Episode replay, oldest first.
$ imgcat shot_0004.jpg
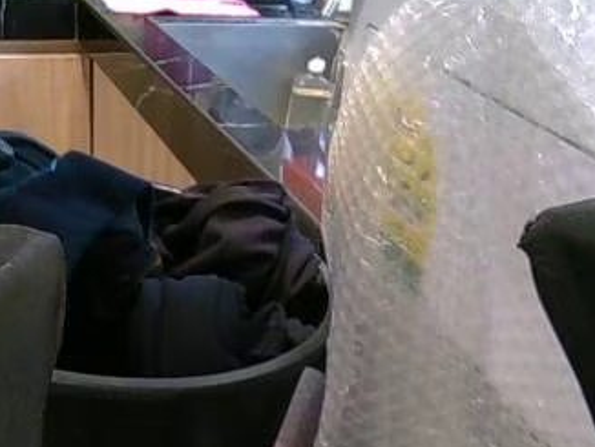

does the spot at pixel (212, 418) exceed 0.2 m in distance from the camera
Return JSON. {"result": true}
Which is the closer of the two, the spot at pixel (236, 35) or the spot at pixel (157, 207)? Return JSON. {"result": "spot at pixel (157, 207)"}
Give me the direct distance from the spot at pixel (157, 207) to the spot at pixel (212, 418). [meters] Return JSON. {"result_m": 0.173}
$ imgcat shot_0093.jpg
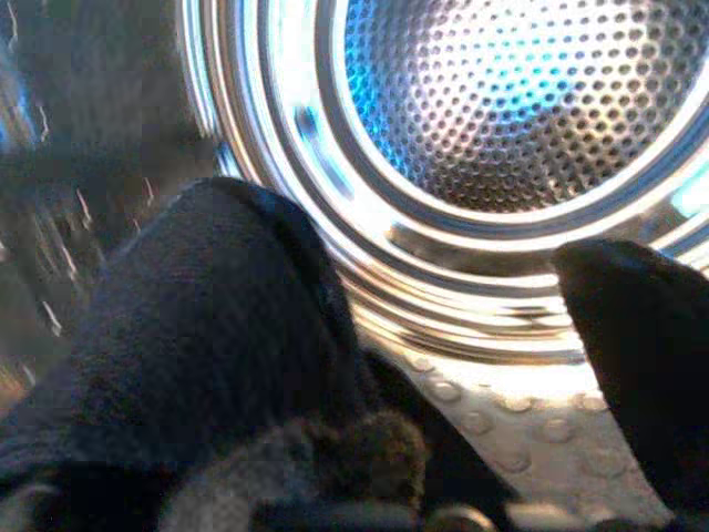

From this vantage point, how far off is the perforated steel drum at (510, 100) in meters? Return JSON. {"result_m": 0.410}
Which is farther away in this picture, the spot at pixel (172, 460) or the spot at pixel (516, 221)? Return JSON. {"result": "spot at pixel (516, 221)"}
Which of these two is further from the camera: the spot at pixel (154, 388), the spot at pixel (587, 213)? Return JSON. {"result": "spot at pixel (587, 213)"}
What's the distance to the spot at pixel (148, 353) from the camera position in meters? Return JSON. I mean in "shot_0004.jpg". {"result_m": 0.377}
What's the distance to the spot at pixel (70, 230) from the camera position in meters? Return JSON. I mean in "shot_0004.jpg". {"result_m": 0.395}
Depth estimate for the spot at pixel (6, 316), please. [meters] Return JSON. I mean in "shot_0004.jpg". {"result_m": 0.073}
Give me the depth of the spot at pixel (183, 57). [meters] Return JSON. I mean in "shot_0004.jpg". {"result_m": 1.001}
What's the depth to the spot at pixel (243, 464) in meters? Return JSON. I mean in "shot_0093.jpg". {"result_m": 0.064}
